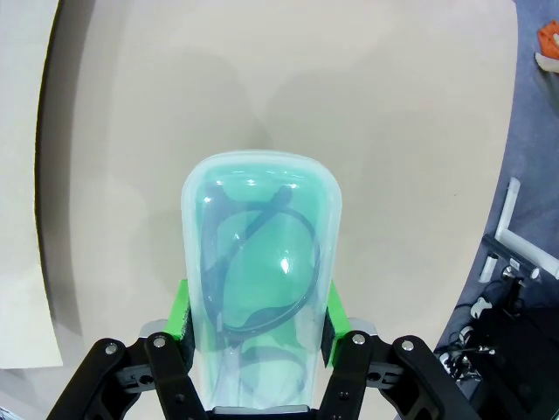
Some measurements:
(1) For my depth test, please say which of pixel (378,238) and the translucent green case is the farther object. Tell me briefly.
Solution: Pixel (378,238) is further.
